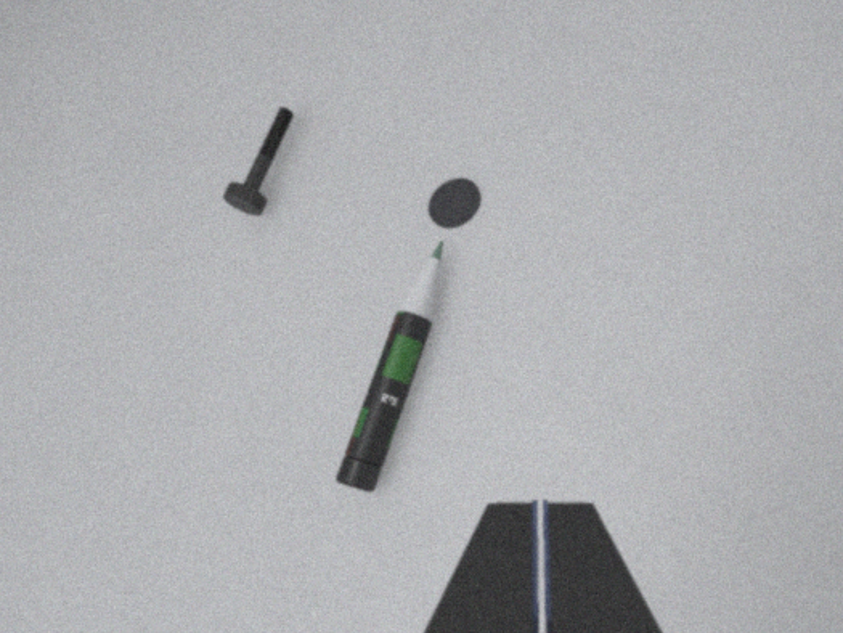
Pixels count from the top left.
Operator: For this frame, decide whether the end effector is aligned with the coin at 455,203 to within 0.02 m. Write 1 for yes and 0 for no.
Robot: 0
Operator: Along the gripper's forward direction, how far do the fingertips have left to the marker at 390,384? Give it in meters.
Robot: That'd be 0.120 m.
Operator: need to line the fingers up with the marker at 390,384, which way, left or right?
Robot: For the marker at 390,384, it's left.
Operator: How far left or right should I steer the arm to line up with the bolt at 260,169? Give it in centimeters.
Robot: Something like 13.8 cm left.
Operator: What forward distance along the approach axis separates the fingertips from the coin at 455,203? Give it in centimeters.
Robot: The coin at 455,203 is 18.9 cm ahead.
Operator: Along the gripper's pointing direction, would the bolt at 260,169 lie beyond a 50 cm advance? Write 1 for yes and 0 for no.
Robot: 0
